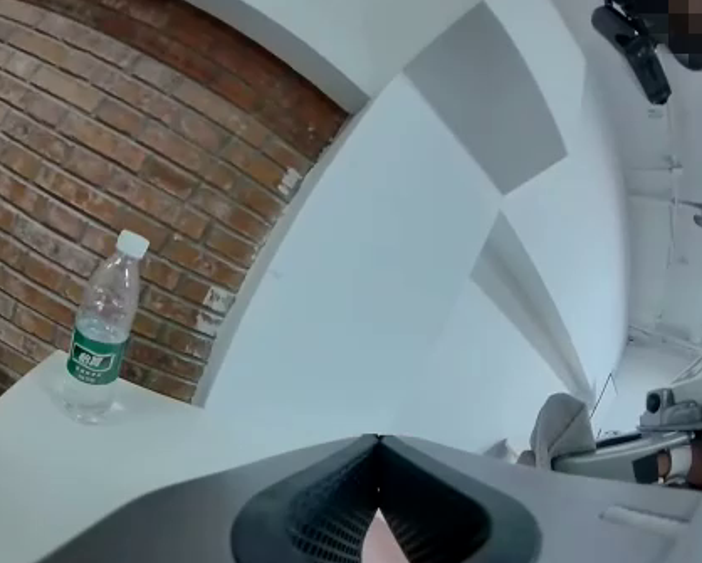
1. Pick the farther one: the spot at pixel 551,389 or the spot at pixel 447,135.
The spot at pixel 551,389.
2. Give me the range from the camera to the spot at pixel 225,340.
About 42.5 centimetres.
3. Now find how far the spot at pixel 225,340 is from the spot at pixel 524,372.
About 156.9 centimetres.
